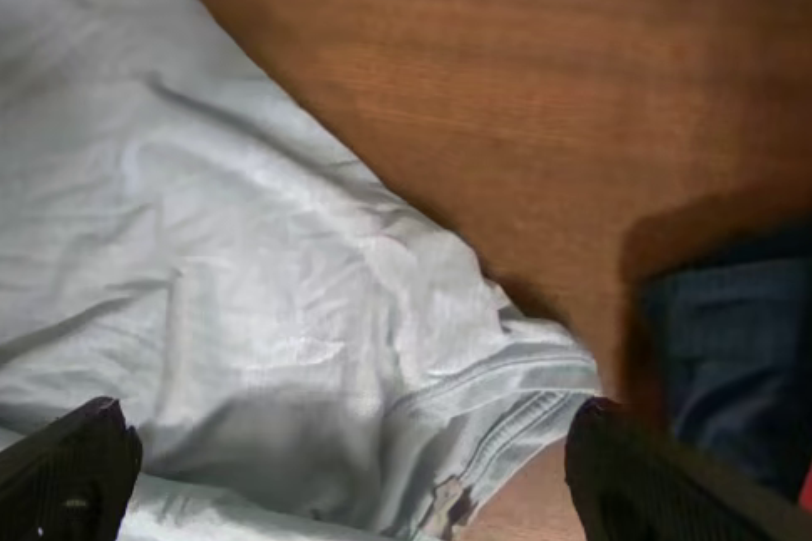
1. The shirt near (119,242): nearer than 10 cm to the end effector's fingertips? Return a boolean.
False
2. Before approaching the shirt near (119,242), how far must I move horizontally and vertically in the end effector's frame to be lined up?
12.2 cm left, then 2.5 cm down
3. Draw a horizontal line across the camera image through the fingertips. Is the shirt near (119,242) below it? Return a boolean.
False
